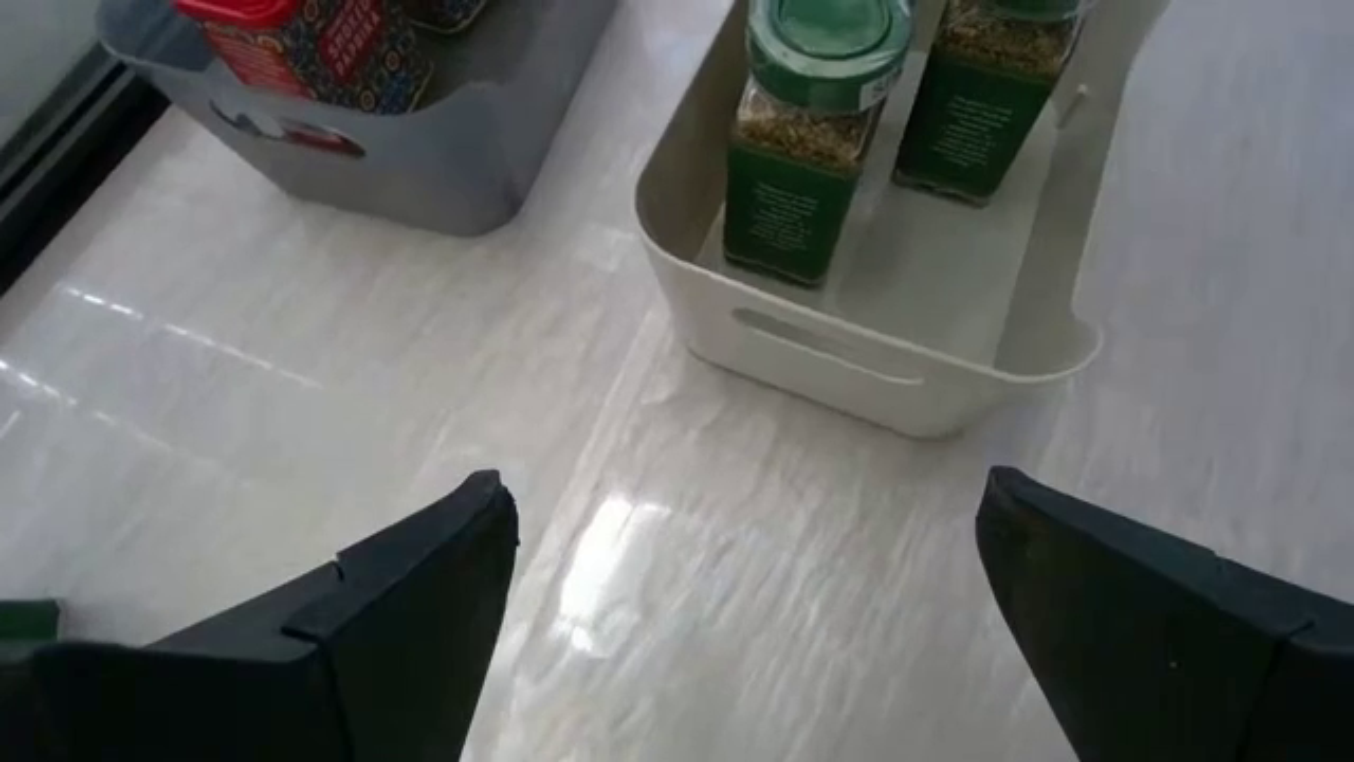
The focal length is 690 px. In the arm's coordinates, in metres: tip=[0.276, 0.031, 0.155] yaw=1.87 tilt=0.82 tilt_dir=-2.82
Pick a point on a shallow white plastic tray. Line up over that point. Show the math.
Shallow white plastic tray: pixel (938, 327)
Going straight down, the gripper lands at: (720, 632)
Gap right in the picture ≈ 0.086 m
Gap up in the picture ≈ 0.110 m
Picture right, in the arm's axes = (cos(yaw), sin(yaw)) = (cos(1.87), sin(1.87)) = (-0.295, 0.956)
Picture up, in the arm's axes = (-sin(yaw), cos(yaw)) = (-0.956, -0.295)
Move = gap right · picture right + gap up · picture up = 0.086 · (-0.295, 0.956) + 0.110 · (-0.956, -0.295) = (-0.131, 0.050) m
New position = tip + move = (0.276, 0.031) + (-0.131, 0.050) = (0.145, 0.081) m
Length of the move = √((-0.131)² + 0.050²) = 0.140 m
Lined up before moving (within 0.02 m)? 0.140 ≥ 0.02, so no
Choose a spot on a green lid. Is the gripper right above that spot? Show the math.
Green lid: pixel (826, 43)
Going straight down, the gripper lands at: (720, 632)
Gap right in the picture ≈ 0.026 m
Gap up in the picture ≈ 0.129 m
Picture right, in the arm's axes = (cos(yaw), sin(yaw)) = (cos(1.87), sin(1.87)) = (-0.295, 0.956)
Picture up, in the arm's axes = (-sin(yaw), cos(yaw)) = (-0.956, -0.295)
Move = gap right · picture right + gap up · picture up = 0.026 · (-0.295, 0.956) + 0.129 · (-0.956, -0.295) = (-0.131, -0.013) m
New position = tip + move = (0.276, 0.031) + (-0.131, -0.013) = (0.145, 0.018) m
Length of the move = √((-0.131)² + (-0.013)²) = 0.132 m
Lined up (within 0.02 m)? 0.132 ≥ 0.02, so no
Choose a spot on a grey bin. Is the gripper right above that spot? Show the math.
Grey bin: pixel (430, 168)
Going straight down, the gripper lands at: (720, 632)
Gap right in the picture ≈ -0.104 m
Gap up in the picture ≈ 0.150 m
Picture right, in the arm's axes = (cos(yaw), sin(yaw)) = (cos(1.87), sin(1.87)) = (-0.295, 0.956)
Picture up, in the arm's axes = (-sin(yaw), cos(yaw)) = (-0.956, -0.295)
Move = gap right · picture right + gap up · picture up = -0.104 · (-0.295, 0.956) + 0.150 · (-0.956, -0.295) = (-0.113, -0.144) m
New position = tip + move = (0.276, 0.031) + (-0.113, -0.144) = (0.163, -0.113) m
Length of the move = √((-0.113)² + (-0.144)²) = 0.183 m
Lined up (within 0.02 m)? 0.183 ≥ 0.02, so no
